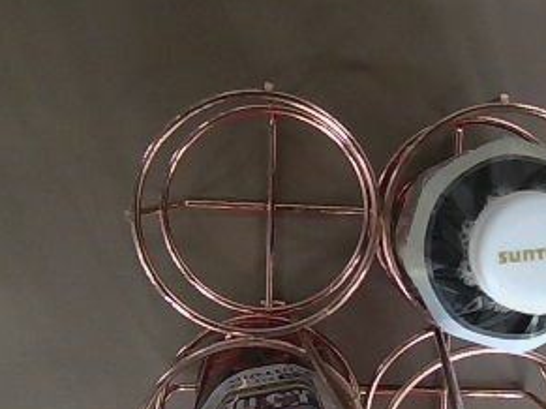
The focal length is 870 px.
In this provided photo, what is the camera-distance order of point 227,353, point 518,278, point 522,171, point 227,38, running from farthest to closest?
point 227,38
point 227,353
point 522,171
point 518,278

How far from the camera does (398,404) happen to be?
0.418m

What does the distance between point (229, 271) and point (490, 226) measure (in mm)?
227

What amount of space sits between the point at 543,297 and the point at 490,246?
0.059 ft

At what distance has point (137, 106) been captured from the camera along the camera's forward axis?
0.424m

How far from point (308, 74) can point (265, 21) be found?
31 mm

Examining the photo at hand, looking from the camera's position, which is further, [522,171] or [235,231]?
[235,231]

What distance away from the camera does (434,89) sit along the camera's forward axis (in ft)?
1.368

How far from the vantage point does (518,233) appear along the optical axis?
0.682 feet

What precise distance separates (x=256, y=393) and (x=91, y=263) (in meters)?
0.160

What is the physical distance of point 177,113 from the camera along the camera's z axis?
0.423 meters

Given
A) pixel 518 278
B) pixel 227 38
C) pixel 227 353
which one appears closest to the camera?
pixel 518 278

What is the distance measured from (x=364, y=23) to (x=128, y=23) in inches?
4.29

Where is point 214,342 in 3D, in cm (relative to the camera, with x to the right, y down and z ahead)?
(-2.8, 6.5, 41.6)

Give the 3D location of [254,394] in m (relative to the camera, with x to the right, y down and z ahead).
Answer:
(-0.006, 0.064, 0.290)

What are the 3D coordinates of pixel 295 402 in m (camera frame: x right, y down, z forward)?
(0.007, 0.063, 0.276)

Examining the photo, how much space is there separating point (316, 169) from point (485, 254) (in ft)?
0.701

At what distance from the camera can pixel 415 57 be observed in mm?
417

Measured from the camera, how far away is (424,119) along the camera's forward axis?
1.369 ft

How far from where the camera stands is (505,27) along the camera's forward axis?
41.4 cm

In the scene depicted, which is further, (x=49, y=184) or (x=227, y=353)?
(x=49, y=184)

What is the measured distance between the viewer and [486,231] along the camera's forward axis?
211 mm

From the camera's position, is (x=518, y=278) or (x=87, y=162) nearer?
(x=518, y=278)
